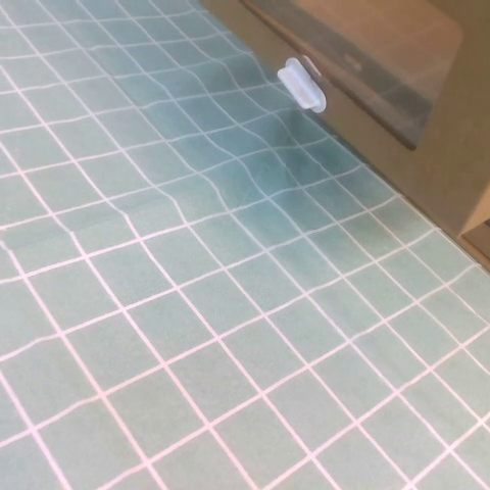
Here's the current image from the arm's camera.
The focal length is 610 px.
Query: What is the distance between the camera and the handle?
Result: 361 millimeters
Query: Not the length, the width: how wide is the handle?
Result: 15 millimeters
